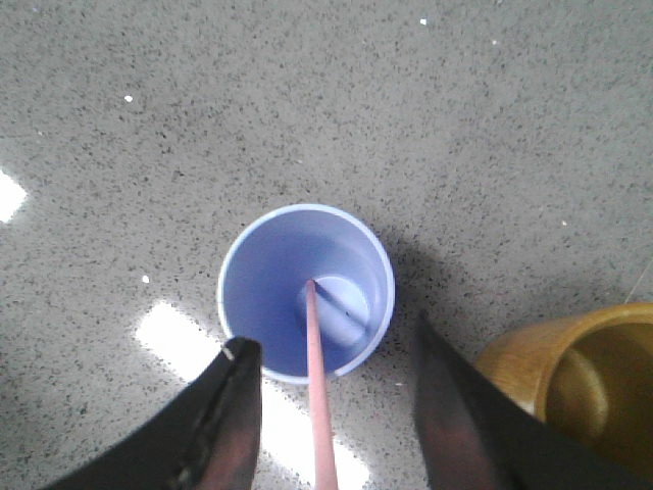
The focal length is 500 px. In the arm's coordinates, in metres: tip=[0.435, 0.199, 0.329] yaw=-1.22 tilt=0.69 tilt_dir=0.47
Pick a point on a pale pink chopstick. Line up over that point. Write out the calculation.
Pale pink chopstick: pixel (320, 418)
Spot straight below the gripper: (370, 390)
Offset right in the image ≈ -0.010 m
Offset up in the image ≈ -0.011 m
Image right, in the arm's axes = (cos(yaw), sin(yaw)) = (cos(-1.22), sin(-1.22)) = (0.344, -0.939)
Image up, in the arm's axes = (-sin(yaw), cos(yaw)) = (0.939, 0.344)
Move = offset right × image right + offset up × image up = -0.010 × (0.344, -0.939) + (-0.011) × (0.939, 0.344) = (-0.014, 0.006) m
Goal = tip + move = (0.435, 0.199) + (-0.014, 0.006) = (0.421, 0.205) m
Length of the move = √((-0.014)² + 0.006²) = 0.015 m
Lined up to begin with (within 0.02 m)? 0.015 < 0.02, so yes
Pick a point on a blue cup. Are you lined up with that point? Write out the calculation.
Blue cup: pixel (302, 242)
Spot straight below the gripper: (370, 390)
Offset right in the image ≈ -0.029 m
Offset up in the image ≈ 0.073 m
Image right, in the arm's axes = (cos(yaw), sin(yaw)) = (cos(-1.22), sin(-1.22)) = (0.344, -0.939)
Image up, in the arm's axes = (-sin(yaw), cos(yaw)) = (0.939, 0.344)
Move = offset right × image right + offset up × image up = -0.029 × (0.344, -0.939) + 0.073 × (0.939, 0.344) = (0.059, 0.052) m
Goal = tip + move = (0.435, 0.199) + (0.059, 0.052) = (0.494, 0.251) m
Length of the move = √(0.059² + 0.052²) = 0.079 m
Lined up (within 0.02 m)? 0.079 ≥ 0.02, so no
